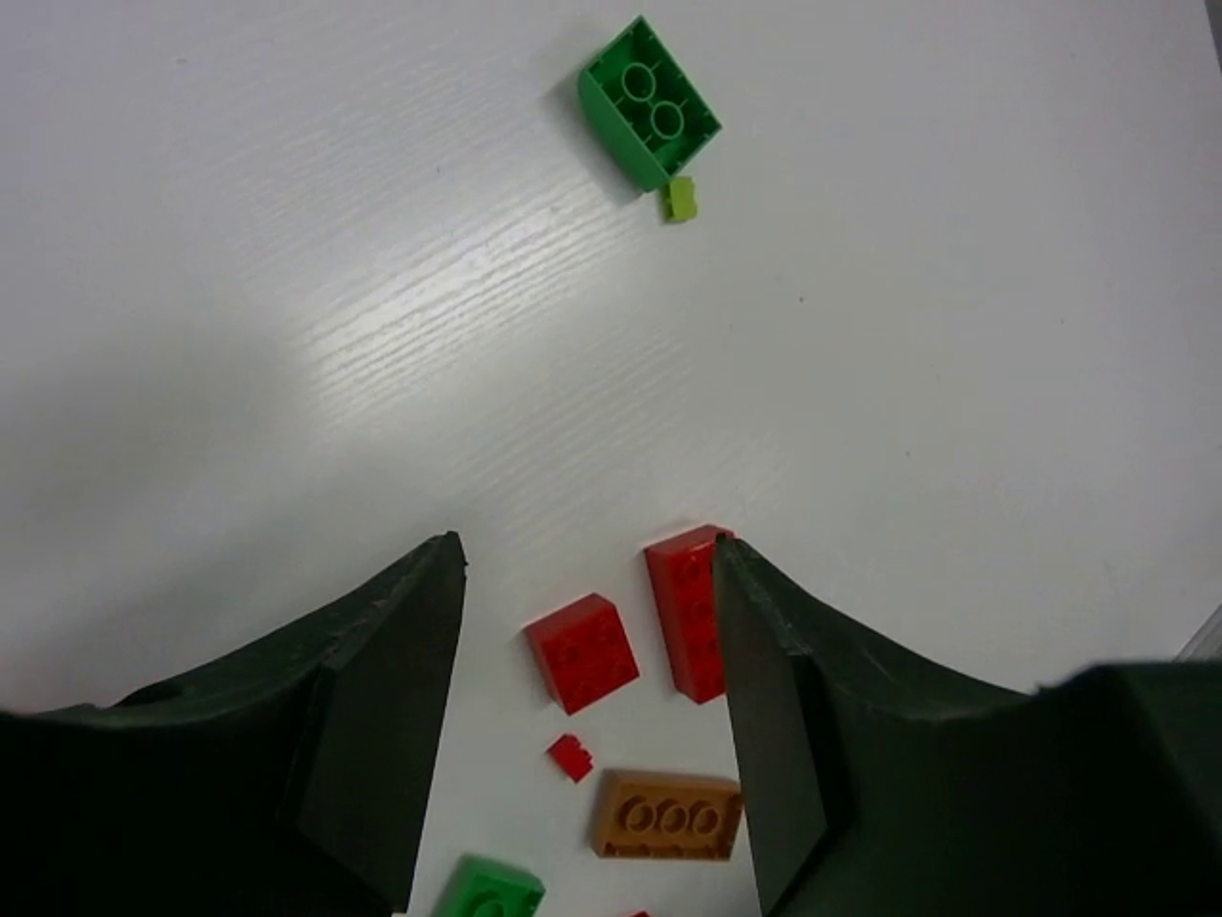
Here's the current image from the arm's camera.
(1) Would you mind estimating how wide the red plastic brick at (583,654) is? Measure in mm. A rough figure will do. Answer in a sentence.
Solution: I'd say 33 mm.
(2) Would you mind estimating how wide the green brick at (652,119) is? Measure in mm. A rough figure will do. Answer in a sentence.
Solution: I'd say 37 mm.
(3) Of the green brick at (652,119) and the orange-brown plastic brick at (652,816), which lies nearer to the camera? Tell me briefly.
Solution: Going with the green brick.
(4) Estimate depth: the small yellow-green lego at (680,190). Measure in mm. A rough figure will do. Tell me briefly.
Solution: 286 mm.
